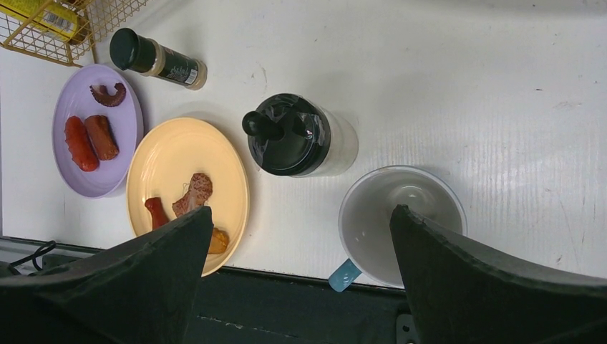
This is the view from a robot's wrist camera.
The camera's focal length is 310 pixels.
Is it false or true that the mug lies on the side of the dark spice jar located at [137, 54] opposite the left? true
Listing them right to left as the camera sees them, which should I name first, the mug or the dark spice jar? the mug
